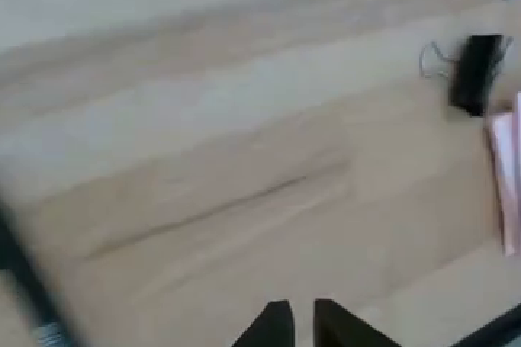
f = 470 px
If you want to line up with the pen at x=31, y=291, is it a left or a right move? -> left
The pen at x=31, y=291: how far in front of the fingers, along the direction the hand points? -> 2.0 in
